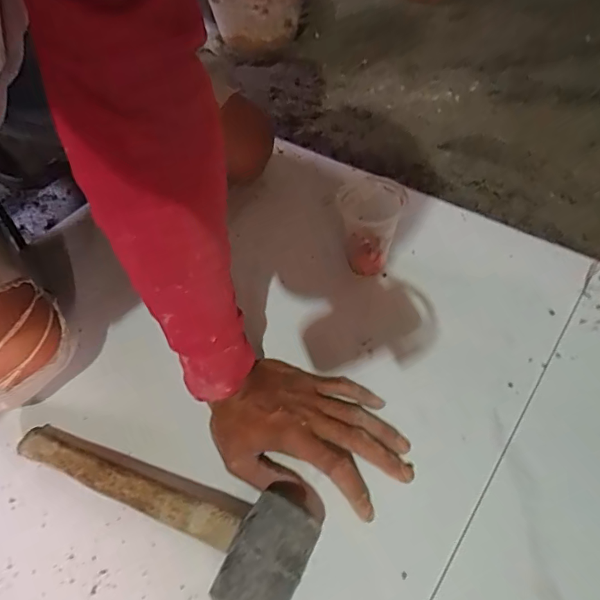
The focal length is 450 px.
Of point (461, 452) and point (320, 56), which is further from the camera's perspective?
point (320, 56)

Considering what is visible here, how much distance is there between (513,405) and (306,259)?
13.70 inches

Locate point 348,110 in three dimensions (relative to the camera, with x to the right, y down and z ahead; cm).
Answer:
(8.4, -32.6, 77.6)

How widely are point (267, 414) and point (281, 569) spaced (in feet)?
0.39

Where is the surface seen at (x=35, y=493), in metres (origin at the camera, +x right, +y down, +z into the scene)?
(-0.237, 0.173, 0.404)

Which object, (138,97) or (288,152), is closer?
(138,97)

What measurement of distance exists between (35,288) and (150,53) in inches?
11.01

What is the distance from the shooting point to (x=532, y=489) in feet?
1.22

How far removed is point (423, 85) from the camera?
813 millimetres

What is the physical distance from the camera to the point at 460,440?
0.40 m

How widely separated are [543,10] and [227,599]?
120.3 cm

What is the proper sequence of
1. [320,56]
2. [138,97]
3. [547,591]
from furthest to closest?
1. [320,56]
2. [547,591]
3. [138,97]

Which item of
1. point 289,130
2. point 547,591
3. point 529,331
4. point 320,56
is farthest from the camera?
point 320,56

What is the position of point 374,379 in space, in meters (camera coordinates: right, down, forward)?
(0.074, 0.079, 0.443)

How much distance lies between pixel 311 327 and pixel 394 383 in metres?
0.11

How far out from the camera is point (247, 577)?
0.30 m

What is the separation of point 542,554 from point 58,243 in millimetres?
631

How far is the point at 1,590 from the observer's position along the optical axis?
0.36 m

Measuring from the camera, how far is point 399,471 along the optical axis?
1.253 feet

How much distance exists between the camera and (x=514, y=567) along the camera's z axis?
13.59 inches

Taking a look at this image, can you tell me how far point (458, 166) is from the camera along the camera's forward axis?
26.37 inches

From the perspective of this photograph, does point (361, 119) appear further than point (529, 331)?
Yes

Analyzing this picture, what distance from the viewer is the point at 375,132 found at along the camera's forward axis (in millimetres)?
726
